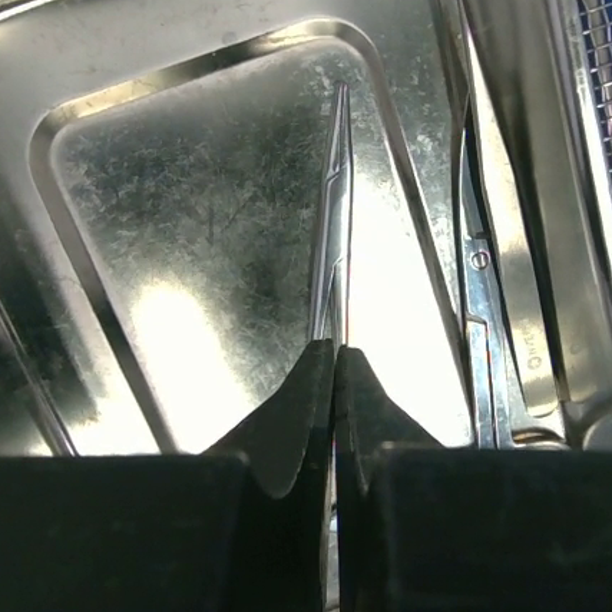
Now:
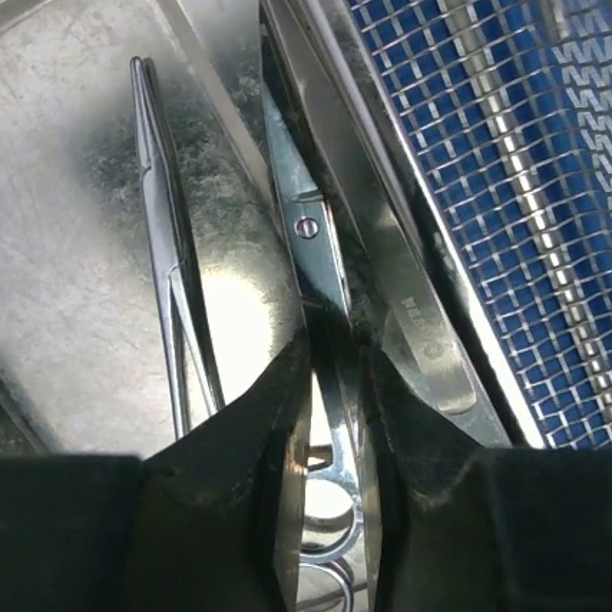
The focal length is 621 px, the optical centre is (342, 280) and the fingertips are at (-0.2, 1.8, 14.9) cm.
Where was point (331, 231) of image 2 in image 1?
[491, 264]
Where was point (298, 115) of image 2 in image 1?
[477, 165]
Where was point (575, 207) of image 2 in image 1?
out of view
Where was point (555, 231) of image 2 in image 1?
out of view
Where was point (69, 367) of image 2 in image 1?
[208, 359]
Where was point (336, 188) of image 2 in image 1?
[492, 230]
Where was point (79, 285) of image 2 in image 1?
[239, 288]
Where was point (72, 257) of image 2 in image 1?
[240, 263]
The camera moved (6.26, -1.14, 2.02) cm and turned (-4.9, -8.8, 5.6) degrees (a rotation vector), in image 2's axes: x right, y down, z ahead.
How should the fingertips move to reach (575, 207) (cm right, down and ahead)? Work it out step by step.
Match in image 1: out of view, so can't triangulate
Depth by eye ≈ 14.2 cm
Right of the camera = (x − centre x) × depth / focal length = (575 − 342) × 14.2 / 621 = 5.3 cm
Down from the camera = (y − centre y) × depth / focal length = (207 − 280) × 14.2 / 621 = -1.7 cm
Offset = (right, down, depth) − fingertips = (5.3, -1.7, 14.2) − (-0.2, 1.8, 14.9) = (5.5, -3.5, -0.7) cm
Between the fingers? no
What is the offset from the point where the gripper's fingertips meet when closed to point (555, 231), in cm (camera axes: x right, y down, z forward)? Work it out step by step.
Match in image 1: out of view, so can't triangulate
Depth by eye ≈ 14.4 cm
Right of the camera = (x − centre x) × depth / focal length = (555 − 342) × 14.4 / 621 = 4.9 cm
Down from the camera = (y − centre y) × depth / focal length = (231 − 280) × 14.4 / 621 = -1.1 cm
Offset = (right, down, depth) − fingertips = (4.9, -1.1, 14.4) − (-0.2, 1.8, 14.9) = (5.1, -2.9, -0.5) cm
Between the fingers? no
